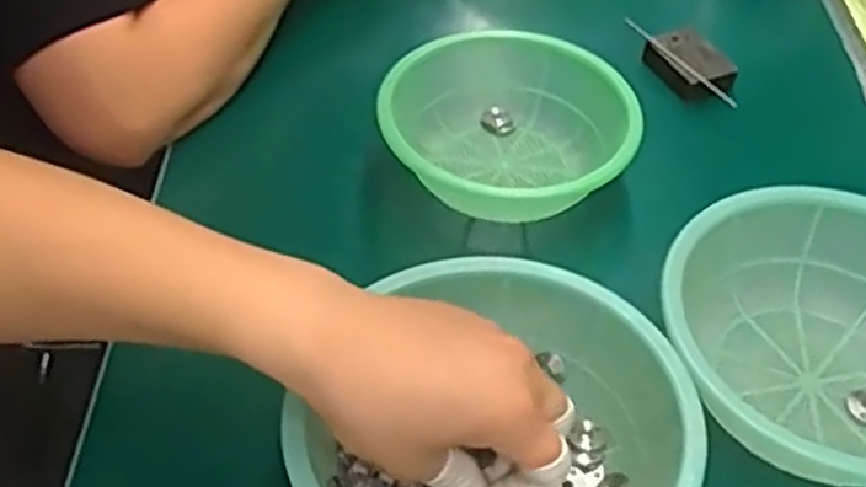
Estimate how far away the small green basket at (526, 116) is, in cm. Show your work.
Opposite edges: (377, 124), (643, 124)
Physical size: about 17.7 cm
Size in the image = 643 - 377 = 266 px
Focal length: about 920 px
Depth = focal length * physical size / size in the image = 920 * 17.7 / 266 = 61.2 cm
